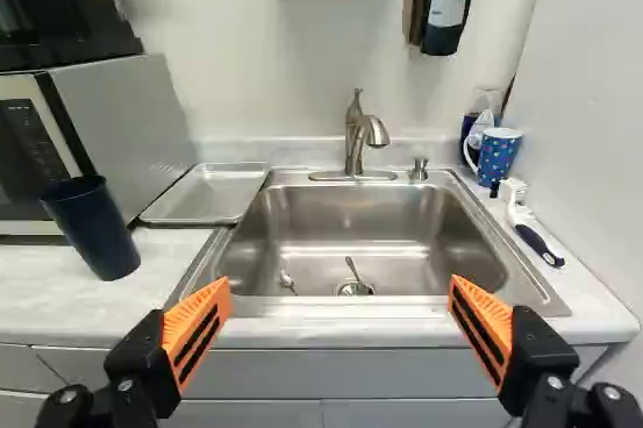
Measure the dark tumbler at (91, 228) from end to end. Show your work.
Physical size ≈ 17.2 cm
Edges: (68, 180), (116, 278)
Apparent size = √((116 − 68)² + (278 − 180)²) = 109 px
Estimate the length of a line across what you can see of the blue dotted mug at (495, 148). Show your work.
Physical size ≈ 12.1 cm
Edges: (486, 130), (508, 174)
Apparent size = √((508 − 486)² + (174 − 130)²) = 49 px
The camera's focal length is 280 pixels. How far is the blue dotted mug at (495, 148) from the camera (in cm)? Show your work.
Distance = focal length × physical size ÷ apparent size = 280 × 12.1 ÷ 49 = 69.1 cm
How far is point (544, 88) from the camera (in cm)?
57.9
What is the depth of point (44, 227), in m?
0.510
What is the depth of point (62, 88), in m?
0.407
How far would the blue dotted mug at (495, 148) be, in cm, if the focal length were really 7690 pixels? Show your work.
Distance = focal length × physical size ÷ apparent size = 7690 × 12.1 ÷ 49 = 1899.0 cm
